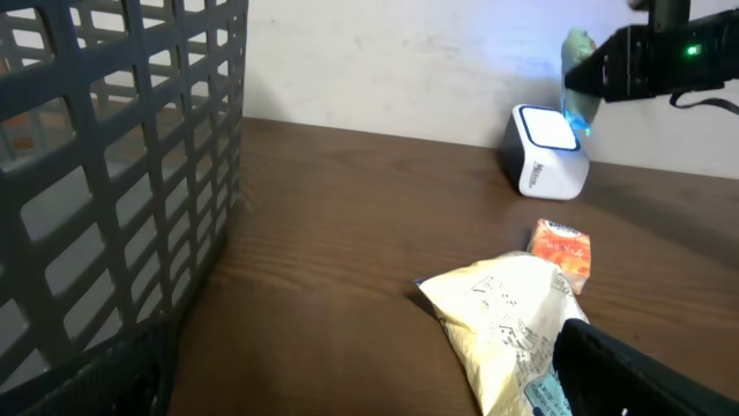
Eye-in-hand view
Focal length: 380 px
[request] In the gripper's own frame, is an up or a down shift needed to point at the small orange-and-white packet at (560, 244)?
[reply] down
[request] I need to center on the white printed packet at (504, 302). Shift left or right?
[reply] right
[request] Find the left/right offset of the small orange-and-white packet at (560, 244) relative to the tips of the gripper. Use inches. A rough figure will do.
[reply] right: 7
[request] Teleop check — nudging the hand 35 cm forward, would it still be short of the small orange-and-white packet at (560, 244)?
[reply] Nope
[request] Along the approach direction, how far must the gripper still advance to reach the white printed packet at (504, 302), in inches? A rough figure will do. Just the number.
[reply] 5
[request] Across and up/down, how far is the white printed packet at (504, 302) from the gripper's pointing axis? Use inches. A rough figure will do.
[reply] right: 4; down: 4
